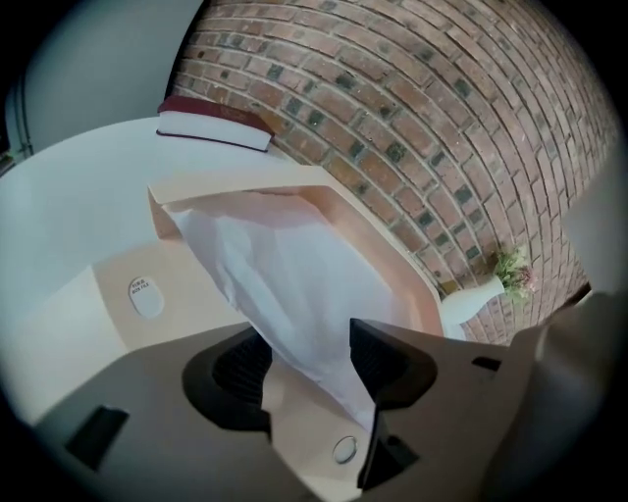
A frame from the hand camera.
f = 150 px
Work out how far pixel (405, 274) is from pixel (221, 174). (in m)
0.266m
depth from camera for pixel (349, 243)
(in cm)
24.4cm
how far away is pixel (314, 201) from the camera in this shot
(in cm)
22.7cm
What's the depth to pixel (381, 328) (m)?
0.073m
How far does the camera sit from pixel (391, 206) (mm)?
361mm
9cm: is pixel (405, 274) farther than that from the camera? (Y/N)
Y
